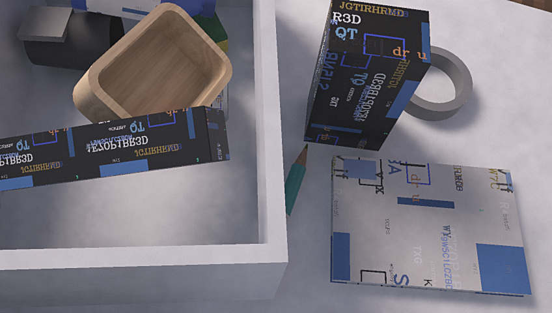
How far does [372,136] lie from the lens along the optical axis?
0.517m

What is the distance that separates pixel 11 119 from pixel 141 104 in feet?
0.612

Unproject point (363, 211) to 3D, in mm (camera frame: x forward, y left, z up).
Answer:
(496, -95, -60)

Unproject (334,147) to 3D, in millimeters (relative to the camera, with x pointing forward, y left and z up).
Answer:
(546, -70, 11)

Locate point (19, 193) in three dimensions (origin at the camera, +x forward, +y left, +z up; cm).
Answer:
(49.3, 27.7, -4.0)

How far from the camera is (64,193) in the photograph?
49.6 cm

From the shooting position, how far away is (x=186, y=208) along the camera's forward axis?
1.634 feet

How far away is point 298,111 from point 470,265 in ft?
0.850

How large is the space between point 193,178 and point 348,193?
0.175m

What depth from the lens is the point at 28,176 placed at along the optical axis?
1.165 feet

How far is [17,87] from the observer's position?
52.4 cm

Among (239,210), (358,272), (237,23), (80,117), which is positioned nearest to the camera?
(358,272)

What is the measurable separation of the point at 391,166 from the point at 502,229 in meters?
0.135

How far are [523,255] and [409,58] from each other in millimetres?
258

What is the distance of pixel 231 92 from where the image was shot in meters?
0.566

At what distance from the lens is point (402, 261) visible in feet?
1.559

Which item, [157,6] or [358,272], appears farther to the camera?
[358,272]

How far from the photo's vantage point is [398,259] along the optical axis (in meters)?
0.476

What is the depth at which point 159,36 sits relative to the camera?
0.462m

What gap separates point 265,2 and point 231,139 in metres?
0.178

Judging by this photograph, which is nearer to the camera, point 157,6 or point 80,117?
point 157,6

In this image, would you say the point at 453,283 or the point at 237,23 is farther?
the point at 237,23

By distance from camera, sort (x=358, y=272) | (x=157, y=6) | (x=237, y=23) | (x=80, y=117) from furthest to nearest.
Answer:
(x=237, y=23) > (x=80, y=117) > (x=358, y=272) > (x=157, y=6)
